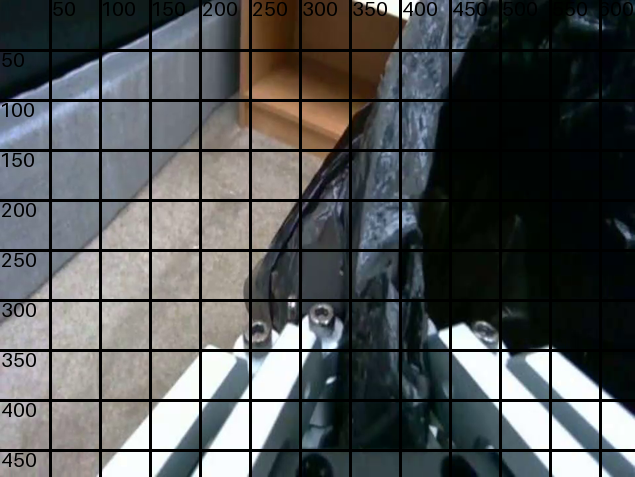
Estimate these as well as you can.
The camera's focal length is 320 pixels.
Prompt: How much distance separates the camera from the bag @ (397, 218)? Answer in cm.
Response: 9.1 cm

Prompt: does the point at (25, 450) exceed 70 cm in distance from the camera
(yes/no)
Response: no

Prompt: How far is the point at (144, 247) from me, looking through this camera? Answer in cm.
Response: 53.0 cm

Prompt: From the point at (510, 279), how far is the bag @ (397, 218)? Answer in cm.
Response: 16.9 cm

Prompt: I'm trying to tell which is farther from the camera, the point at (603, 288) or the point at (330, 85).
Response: the point at (330, 85)

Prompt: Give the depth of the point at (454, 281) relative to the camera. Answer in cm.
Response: 22.4 cm

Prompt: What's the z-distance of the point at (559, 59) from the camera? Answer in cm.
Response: 16.3 cm

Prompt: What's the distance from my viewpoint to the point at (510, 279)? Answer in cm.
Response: 21.7 cm

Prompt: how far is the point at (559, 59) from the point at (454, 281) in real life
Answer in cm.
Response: 11.3 cm

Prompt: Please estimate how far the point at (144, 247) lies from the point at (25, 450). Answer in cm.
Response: 24.5 cm

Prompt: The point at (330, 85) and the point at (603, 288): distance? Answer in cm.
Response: 73.7 cm

